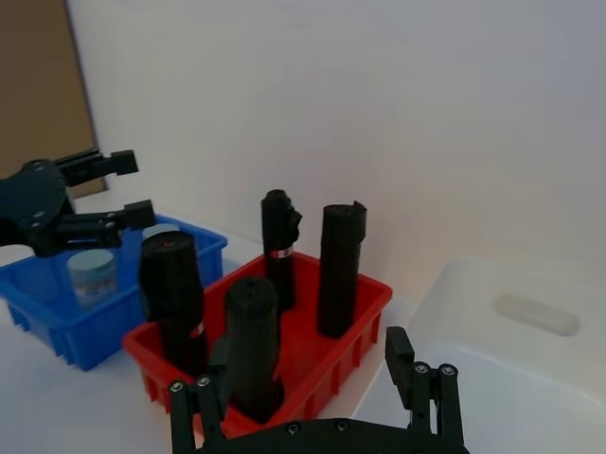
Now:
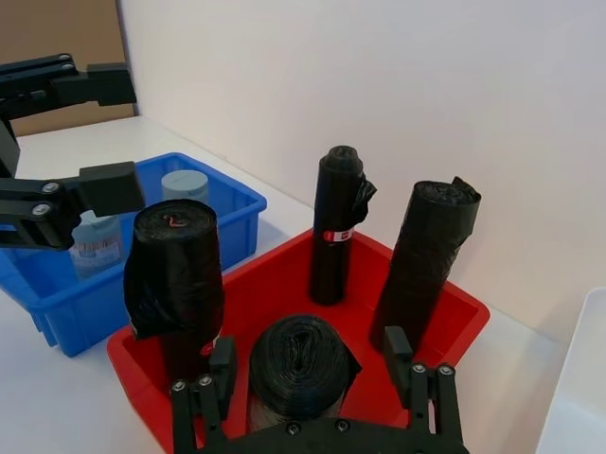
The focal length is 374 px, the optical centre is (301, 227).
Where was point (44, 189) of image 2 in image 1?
[108, 215]
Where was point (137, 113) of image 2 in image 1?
[107, 188]
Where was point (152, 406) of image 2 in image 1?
[162, 369]
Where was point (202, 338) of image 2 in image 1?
[191, 323]
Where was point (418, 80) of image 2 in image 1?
[325, 140]
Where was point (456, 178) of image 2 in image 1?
[355, 201]
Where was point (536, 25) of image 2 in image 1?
[388, 99]
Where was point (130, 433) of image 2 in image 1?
[141, 413]
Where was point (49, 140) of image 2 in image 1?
hidden
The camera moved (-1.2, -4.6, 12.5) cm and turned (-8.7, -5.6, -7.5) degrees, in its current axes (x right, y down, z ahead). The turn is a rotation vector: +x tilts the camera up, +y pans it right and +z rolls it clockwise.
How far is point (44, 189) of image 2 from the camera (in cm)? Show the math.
In image 1: (108, 215)
Lens distortion: small
Without the rotation = (108, 215) rotated by (8.7, 5.6, 7.5) degrees = (155, 137)
Parallax in x = 155 - 44 = 111 px
Pixels from centre = 155 - 301 = -146 px
Depth = (focal length * move right - pixels from centre * move ahead) / parallax = (374 * (-1.2) - (-146) * 12.5) / 111 = (-448.8 - (-1825)) / 111 = 1376.2 / 111 = 12.4 cm
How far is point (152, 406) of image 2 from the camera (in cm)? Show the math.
In image 1: (162, 369)
Lens distortion: small
Without the rotation = (162, 369) rotated by (8.7, 5.6, 7.5) degrees = (194, 288)
Parallax in y = 288 - 406 = -118 px
Pixels from centre = 288 - 227 = 61 px
Depth = (focal length * move down - pixels from centre * move ahead) / parallax = (374 * (-4.6) - 61 * 12.5) / (-118) = (-1720.4 - 762.5) / (-118) = -2482.9 / (-118) = 21.0 cm
